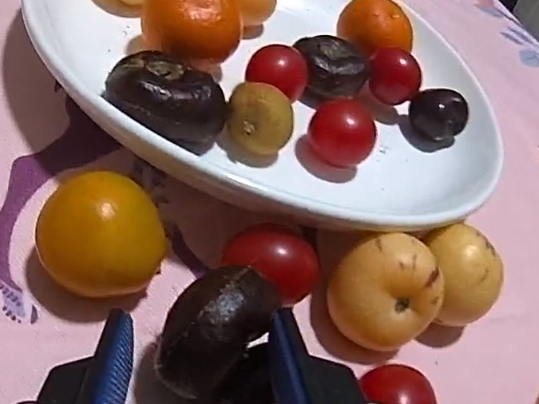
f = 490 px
the dark brown wrinkled fruit seen at (228,306) width estimate = 2.2 cm
physical length of the dark brown wrinkled fruit seen at (228,306) = 3.8 cm
the dark chestnut seen at (334,65) vs the red tomato seen at (273,251) nearer camera = the red tomato
the white oval plate seen at (406,187) observed depth = 21.2 cm
